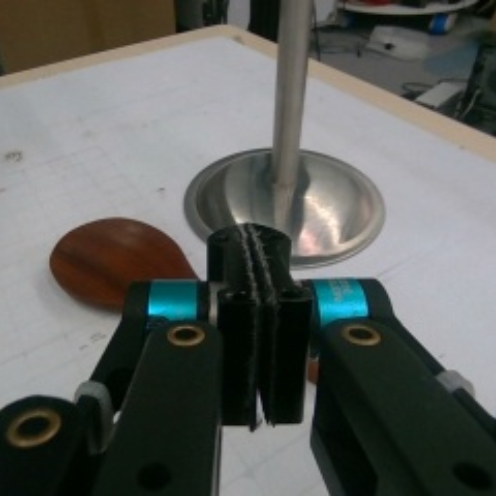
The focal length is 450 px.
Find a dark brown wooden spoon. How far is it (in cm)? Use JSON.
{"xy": [114, 253], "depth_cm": 29.4}
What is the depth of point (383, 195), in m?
0.340
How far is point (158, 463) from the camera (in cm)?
4.5
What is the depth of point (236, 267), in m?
0.085
